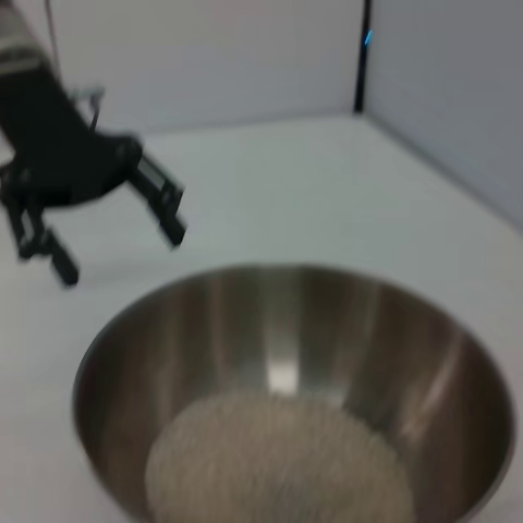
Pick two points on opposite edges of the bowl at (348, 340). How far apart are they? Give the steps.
Real size ≈ 21.7 cm
Edges: (74, 393), (509, 395)
Apparent size = √((509 - 74)² + (395 - 393)²) = 435 px
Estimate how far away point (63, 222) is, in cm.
63.9
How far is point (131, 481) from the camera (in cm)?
36.1
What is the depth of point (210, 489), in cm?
37.1
